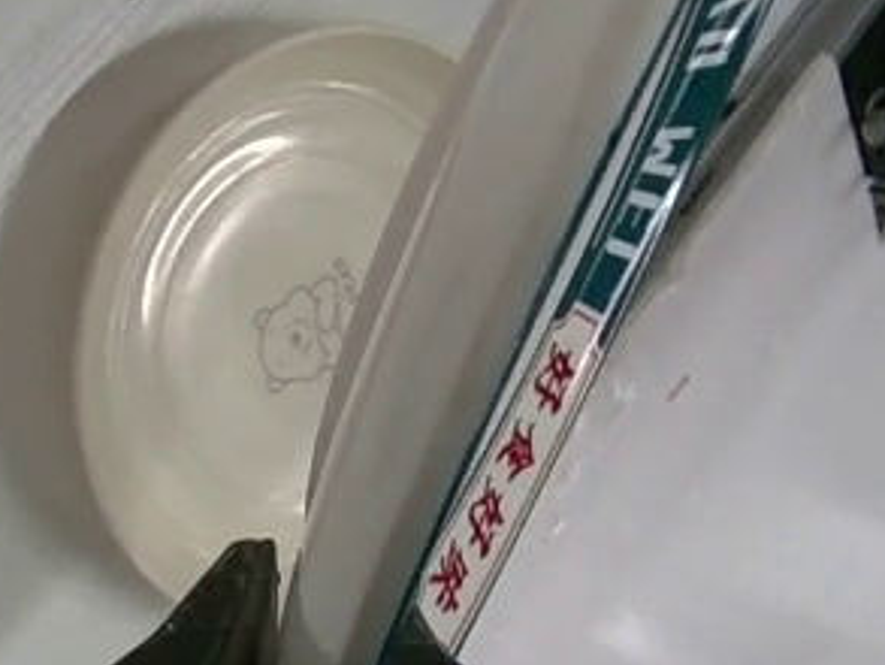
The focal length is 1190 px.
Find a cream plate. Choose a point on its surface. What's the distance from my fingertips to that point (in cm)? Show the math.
Where the fingertips would meet: pixel (303, 572), depth ≈ 14.9 cm
Cream plate: pixel (243, 231), depth ≈ 37.3 cm
Ahead = object depth − fingertip depth = 37.3 − 14.9 = 22.4 cm
Right of the fingertips ≈ -2.8 cm
Down from the fingertips ≈ -8.3 cm
Total distance = √(ahead² + right² + down²) = √(22.4² + (-2.8)² + (-8.3)²) = 24.1 cm
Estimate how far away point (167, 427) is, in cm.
37.5
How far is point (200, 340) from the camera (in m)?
0.374
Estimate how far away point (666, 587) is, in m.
0.592
